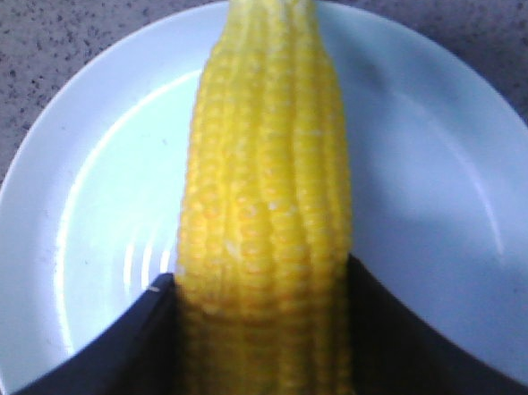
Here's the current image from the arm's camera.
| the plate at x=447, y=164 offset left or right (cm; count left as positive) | -6 |
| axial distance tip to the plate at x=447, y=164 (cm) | 3 |
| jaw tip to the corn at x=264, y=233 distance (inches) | 1 |
